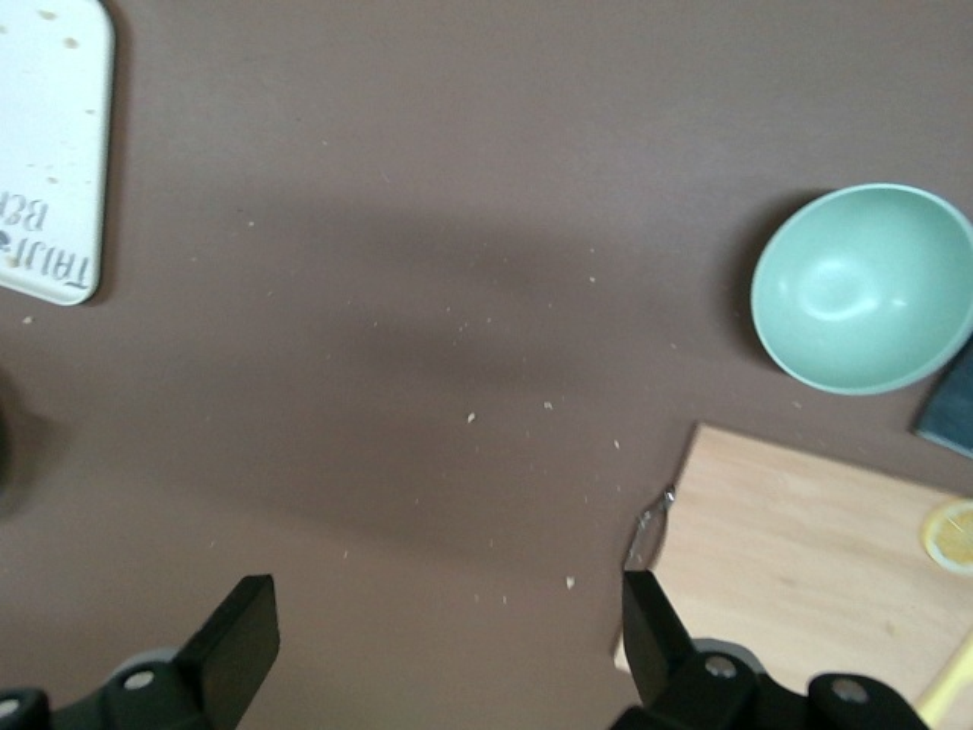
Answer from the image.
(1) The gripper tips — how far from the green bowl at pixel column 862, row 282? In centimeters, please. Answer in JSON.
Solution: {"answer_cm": 37.9}
